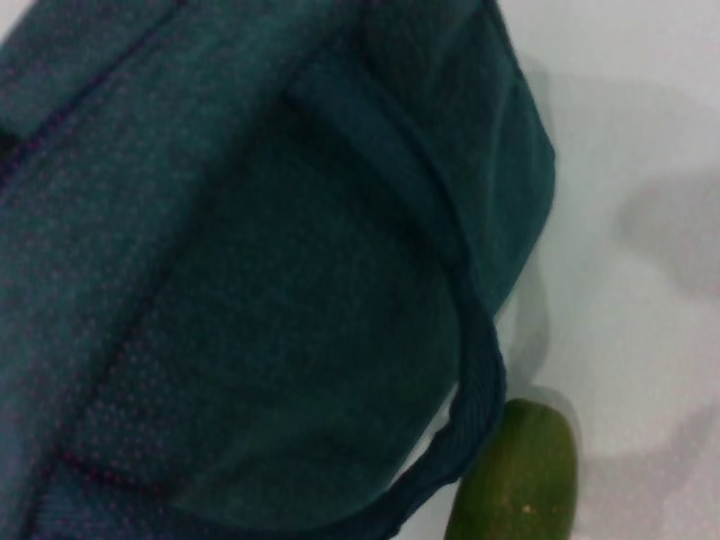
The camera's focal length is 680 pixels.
What's the z-distance of the surface at x=627, y=155 from the camera?
=> 31.6 cm
How far is the surface at x=527, y=420 from where the picture was taken?
=> 29.8 cm
The surface at x=684, y=388 and the surface at x=282, y=244: which one is nearer to the camera?
=> the surface at x=282, y=244
Give me the depth of the surface at x=519, y=311.
=> 33.2 cm
what depth is the surface at x=645, y=295 at
=> 30.9 cm
how far away is the surface at x=599, y=56 from the camera in this shot
=> 32.6 cm
What's the 3D distance the surface at x=684, y=388 to the surface at x=519, y=311?
=> 7.9 cm
